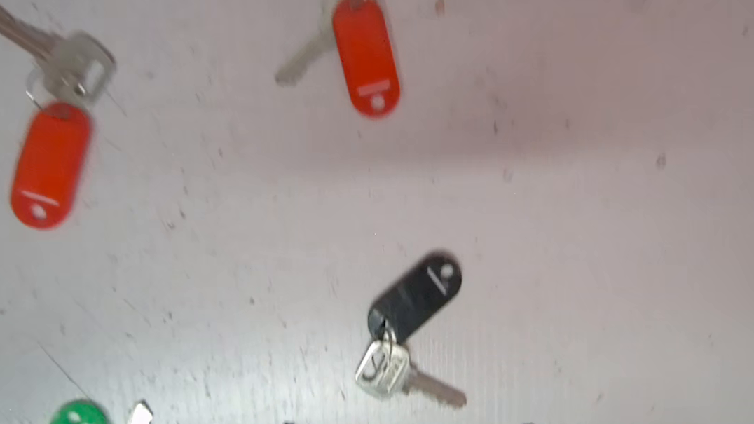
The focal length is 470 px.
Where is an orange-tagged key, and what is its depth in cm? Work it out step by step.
Location: (59, 129)
Endpoints: (20, 157), (80, 173)
Apparent size = √((80 - 20)² + (173 - 157)²) = 62 px
Actual size ≈ 2.4 cm
Distance = focal length · actual size / apparent size = 470 · 2.4 / 62 = 18.2 cm
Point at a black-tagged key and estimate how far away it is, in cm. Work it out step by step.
Location: (415, 298)
Endpoints: (372, 337), (456, 261)
Apparent size = √((456 - 372)² + (337 - 261)²) = 113 px
Actual size ≈ 5.0 cm
Distance = focal length · actual size / apparent size = 470 · 5.0 / 113 = 20.8 cm
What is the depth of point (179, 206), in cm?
20.1
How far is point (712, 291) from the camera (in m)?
0.24
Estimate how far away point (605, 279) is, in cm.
23.2
